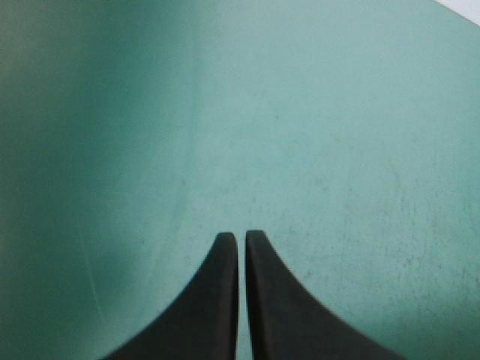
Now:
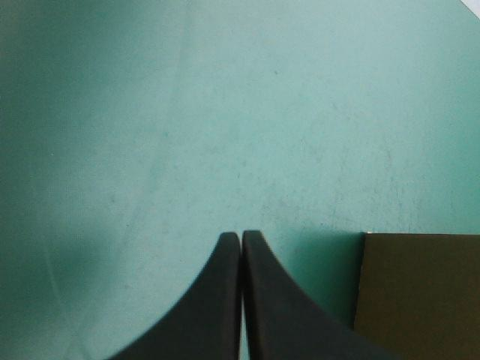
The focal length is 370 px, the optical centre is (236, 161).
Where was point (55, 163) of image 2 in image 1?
[97, 215]
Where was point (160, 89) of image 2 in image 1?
[176, 146]
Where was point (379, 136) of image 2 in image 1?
[385, 161]
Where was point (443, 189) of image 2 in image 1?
[460, 204]
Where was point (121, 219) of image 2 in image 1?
[150, 256]
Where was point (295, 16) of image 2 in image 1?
[291, 65]
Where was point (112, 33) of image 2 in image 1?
[135, 107]
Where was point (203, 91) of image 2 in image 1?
[213, 142]
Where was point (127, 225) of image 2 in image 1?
[156, 261]
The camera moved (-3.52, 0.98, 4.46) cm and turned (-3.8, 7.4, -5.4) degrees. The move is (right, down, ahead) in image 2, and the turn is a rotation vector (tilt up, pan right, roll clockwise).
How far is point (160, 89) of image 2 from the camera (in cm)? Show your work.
In image 1: (176, 146)
Lens distortion: small
With the camera's turn undone = (176, 146) rotated by (3.8, -7.4, 5.4) degrees = (128, 112)
Shift in x = 128 − 160 = -32 px
Pixels from centre = 128 − 236 = -108 px
Depth = (focal length × move right − pixels from centre × move ahead) / shift = (370 × (-3.52) − (-108) × 4.46) / (-32) = (-1302.4 − (-481.68)) / (-32) = -820.72 / (-32) = 25.6 cm
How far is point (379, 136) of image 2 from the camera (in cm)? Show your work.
In image 1: (385, 161)
Lens distortion: small
With the camera's turn undone = (385, 161) rotated by (3.8, -7.4, 5.4) degrees = (333, 148)
Shift in x = 333 − 379 = -46 px
Pixels from centre = 333 − 236 = 97 px
Depth = (focal length × move right − pixels from centre × move ahead) / shift = (370 × (-3.52) − 97 × 4.46) / (-46) = (-1302.4 − 432.62) / (-46) = -1735.02 / (-46) = 37.7 cm
